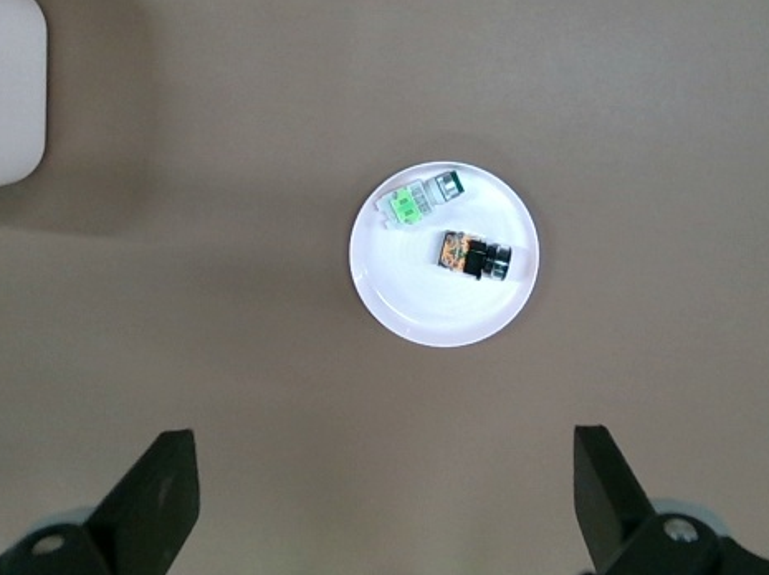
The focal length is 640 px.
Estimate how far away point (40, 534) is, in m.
0.104
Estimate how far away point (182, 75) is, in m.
0.633
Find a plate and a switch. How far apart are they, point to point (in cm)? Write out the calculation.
Plate: pixel (409, 294), depth ≈ 64.7 cm
Switch: pixel (473, 256), depth ≈ 62.6 cm
Offset in the image plane ≈ 7.5 cm
Depth offset = 64.7 - 62.6 = 2.1 cm
Straight-line distance = √(offset in the image plane² + depth offset²) = √(7.5² + 2.1²) = 7.8 cm
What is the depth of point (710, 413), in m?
0.650
